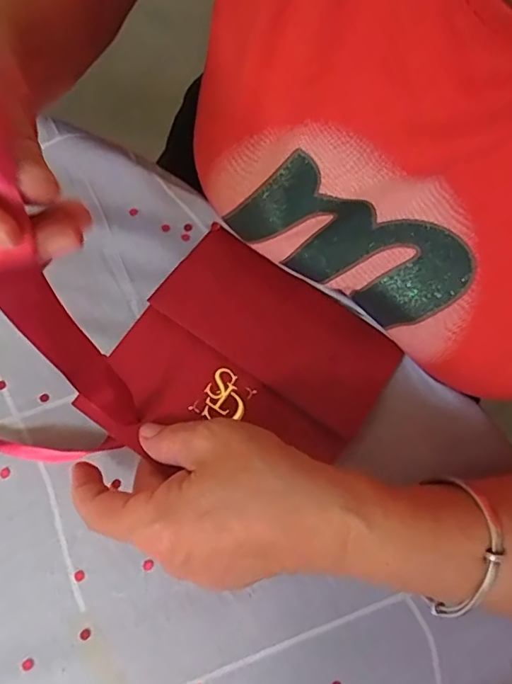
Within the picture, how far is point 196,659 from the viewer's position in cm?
28.0

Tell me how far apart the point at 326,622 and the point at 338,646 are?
1.3 centimetres

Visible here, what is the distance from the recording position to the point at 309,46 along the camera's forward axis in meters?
0.221

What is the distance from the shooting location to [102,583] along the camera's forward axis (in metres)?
0.288

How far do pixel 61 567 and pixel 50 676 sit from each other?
5.3cm

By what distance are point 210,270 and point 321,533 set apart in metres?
0.159

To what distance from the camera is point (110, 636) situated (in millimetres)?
281

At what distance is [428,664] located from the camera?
279 mm

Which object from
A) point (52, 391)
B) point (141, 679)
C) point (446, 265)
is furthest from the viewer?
point (52, 391)

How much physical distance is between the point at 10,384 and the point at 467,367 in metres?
0.254

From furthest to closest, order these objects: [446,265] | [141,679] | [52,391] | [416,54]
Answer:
[52,391] > [141,679] > [446,265] > [416,54]

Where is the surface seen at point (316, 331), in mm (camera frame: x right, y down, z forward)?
(34, -6, 304)

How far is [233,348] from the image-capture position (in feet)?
0.994

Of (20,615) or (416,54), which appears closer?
(416,54)

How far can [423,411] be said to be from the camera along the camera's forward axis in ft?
1.043

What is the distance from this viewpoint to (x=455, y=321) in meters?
0.260

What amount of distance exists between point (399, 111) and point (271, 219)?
0.277 ft

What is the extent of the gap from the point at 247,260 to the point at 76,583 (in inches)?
7.87

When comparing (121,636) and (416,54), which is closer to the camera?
(416,54)

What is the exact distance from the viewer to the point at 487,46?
0.622 feet

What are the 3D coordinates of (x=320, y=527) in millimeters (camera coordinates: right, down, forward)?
(27, 76, 219)

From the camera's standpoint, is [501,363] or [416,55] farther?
[501,363]

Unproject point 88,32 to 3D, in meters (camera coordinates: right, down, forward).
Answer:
(-0.094, -0.173, 0.299)
